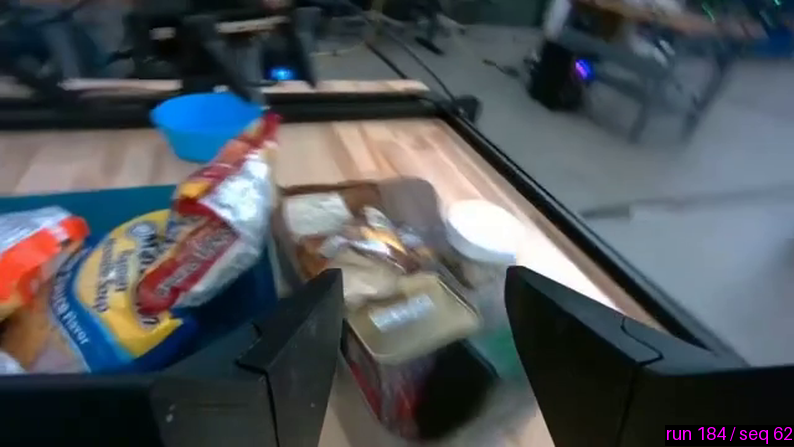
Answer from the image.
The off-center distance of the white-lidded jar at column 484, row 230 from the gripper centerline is 0.042 m to the right.
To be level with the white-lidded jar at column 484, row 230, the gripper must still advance 0.128 m.
